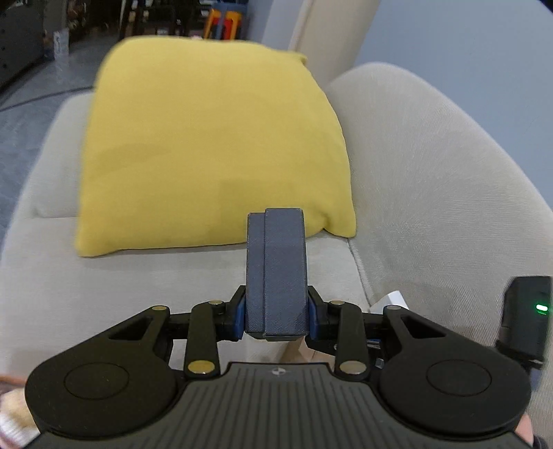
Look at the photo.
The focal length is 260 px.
**The sofa seat at (x=138, y=294) or the dark blue box at (x=277, y=273), farther from camera? Reply in plain English.**
It's the sofa seat.

**So how far away from us is the spot at (x=328, y=174) in this picture? Reply in plain English.**
Roughly 358 millimetres from the viewpoint.

**Tell me the distance between the camera and the yellow cushion at (x=214, y=145). Reply in plain English.**
The camera is 304 millimetres from the yellow cushion at (x=214, y=145).

**Calculate the distance from the spot at (x=228, y=207) to the yellow cushion at (x=214, y=145). Reply in plain English.**
Roughly 81 millimetres in a straight line.

**Does the spot at (x=327, y=228) or the spot at (x=261, y=154) sit farther from the camera? Reply in plain English.**
It would be the spot at (x=327, y=228).

**What's the distance to the spot at (x=83, y=89) from the camera position? Reply in plain English.**
That's 1395 millimetres.

**How far into the scene is the spot at (x=225, y=244), counting from the camera? Reply in plain English.**
It's about 343 millimetres away.

